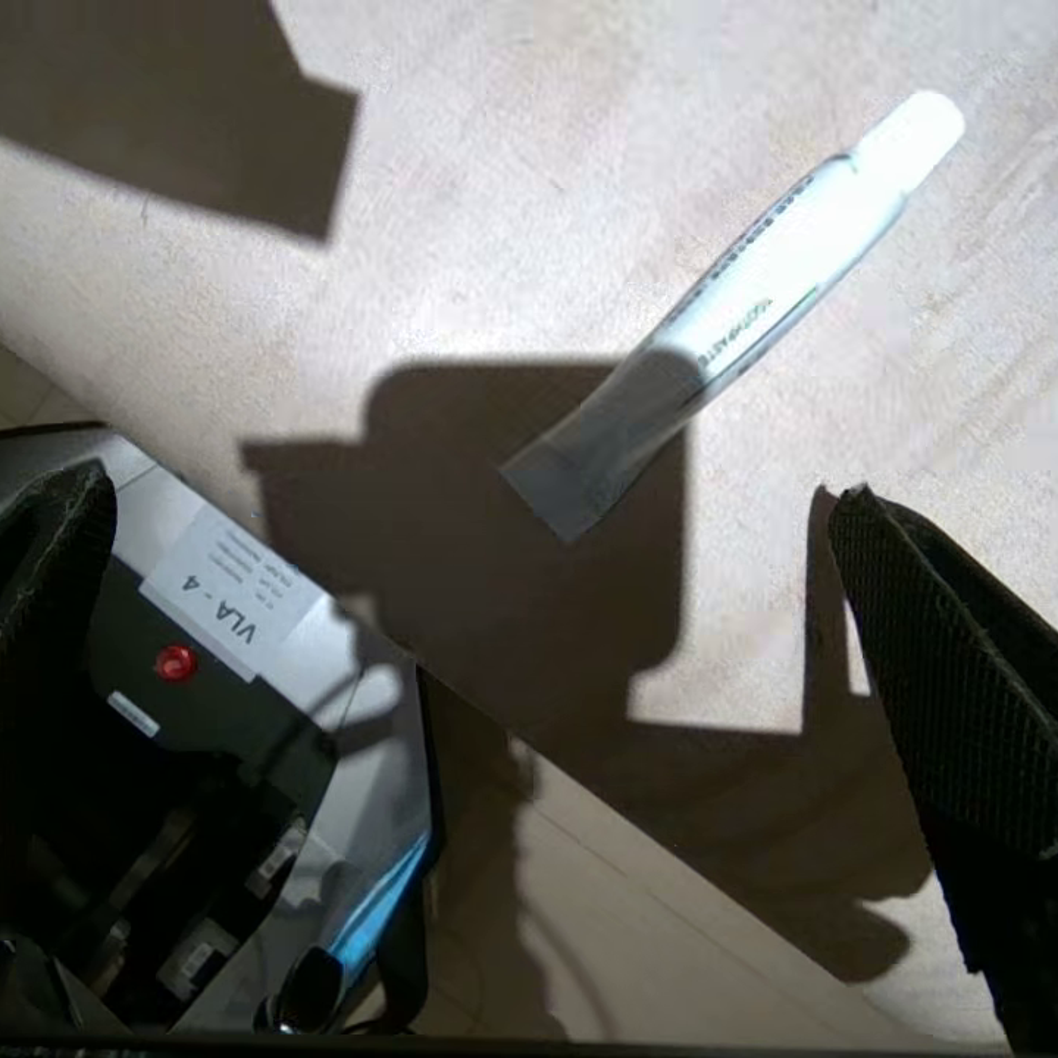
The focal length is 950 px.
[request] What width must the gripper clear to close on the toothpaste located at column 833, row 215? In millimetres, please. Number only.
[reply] 13
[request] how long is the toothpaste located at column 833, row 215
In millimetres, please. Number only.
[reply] 75
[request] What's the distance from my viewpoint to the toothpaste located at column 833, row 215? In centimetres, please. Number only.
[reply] 12.2
